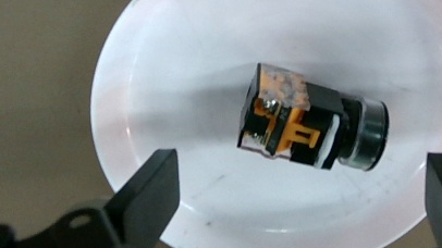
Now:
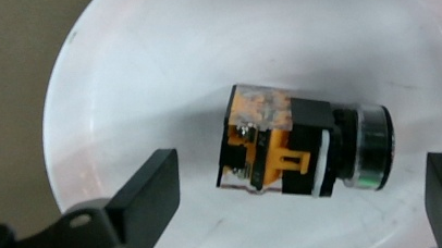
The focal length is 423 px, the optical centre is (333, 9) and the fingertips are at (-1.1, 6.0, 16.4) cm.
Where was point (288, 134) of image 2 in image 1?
[303, 113]
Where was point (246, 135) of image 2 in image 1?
[270, 108]
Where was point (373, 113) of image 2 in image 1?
[374, 107]
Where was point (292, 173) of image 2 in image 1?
[301, 145]
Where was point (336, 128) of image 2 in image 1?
[345, 115]
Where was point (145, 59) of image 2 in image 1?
[186, 28]
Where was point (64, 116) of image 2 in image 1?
[112, 68]
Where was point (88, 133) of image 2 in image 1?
[128, 84]
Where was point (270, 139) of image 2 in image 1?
[290, 115]
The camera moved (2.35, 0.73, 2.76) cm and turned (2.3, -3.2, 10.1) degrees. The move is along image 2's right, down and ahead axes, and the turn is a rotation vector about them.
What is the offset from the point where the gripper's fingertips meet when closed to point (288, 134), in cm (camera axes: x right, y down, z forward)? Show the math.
In image 1: (303, 113)
Lens distortion: small
Without the rotation = (303, 113) rotated by (-2.3, 3.2, -10.1) degrees = (347, 133)
Parallax in x = 347 - 288 = 59 px
Pixels from centre = 347 - 333 = 14 px
Depth = (focal length * move right - pixels from centre * move ahead) / parallax = (423 * 2.35 - 14 * 2.76) / 59 = (994.05 - 38.64) / 59 = 955.41 / 59 = 16.2 cm
Right of the camera = (x - centre x) * depth / focal length = (288 - 333) * 16.2 / 423 = -1.7 cm
Down from the camera = (y - centre y) * depth / focal length = (134 - 9) * 16.2 / 423 = 4.8 cm
Offset = (right, down, depth) - fingertips = (-1.7, 4.8, 16.2) - (-1.1, 6.0, 16.4) = (-0.6, -1.2, -0.2) cm
If I closed now, would that point be between the fingertips? maybe
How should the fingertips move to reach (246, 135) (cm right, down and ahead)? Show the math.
In image 1: (270, 108)
Lens distortion: small
Without the rotation = (270, 108) rotated by (-2.3, 3.2, -10.1) degrees = (313, 133)
Parallax in x = 313 - 246 = 67 px
Pixels from centre = 313 - 333 = -20 px
Depth = (focal length * move right - pixels from centre * move ahead) / parallax = (423 * 2.35 - (-20) * 2.76) / 67 = (994.05 - (-55.2)) / 67 = 1049.25 / 67 = 15.7 cm
Right of the camera = (x - centre x) * depth / focal length = (246 - 333) * 15.7 / 423 = -3.2 cm
Down from the camera = (y - centre y) * depth / focal length = (135 - 9) * 15.7 / 423 = 4.7 cm
Offset = (right, down, depth) - fingertips = (-3.2, 4.7, 15.7) - (-1.1, 6.0, 16.4) = (-2.1, -1.3, -0.7) cm
If I closed now, would that point be between the fingertips? maybe
